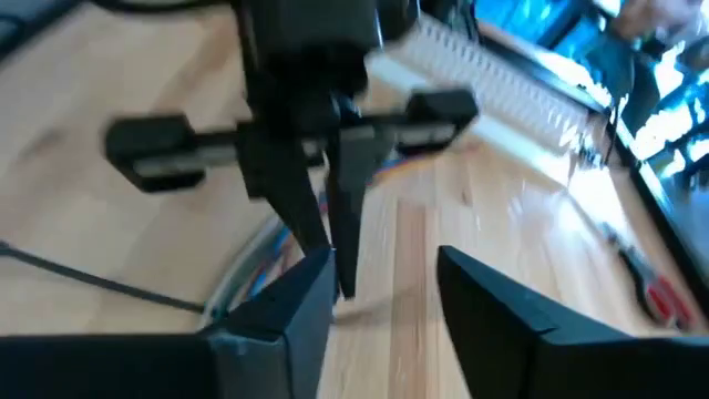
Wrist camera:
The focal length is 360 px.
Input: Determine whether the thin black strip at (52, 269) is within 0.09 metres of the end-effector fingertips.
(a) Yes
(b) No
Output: (b) No
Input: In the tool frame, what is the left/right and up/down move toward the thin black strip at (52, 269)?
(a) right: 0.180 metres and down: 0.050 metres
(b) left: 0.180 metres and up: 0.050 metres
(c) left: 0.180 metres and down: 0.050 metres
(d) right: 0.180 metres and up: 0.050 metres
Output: (c) left: 0.180 metres and down: 0.050 metres
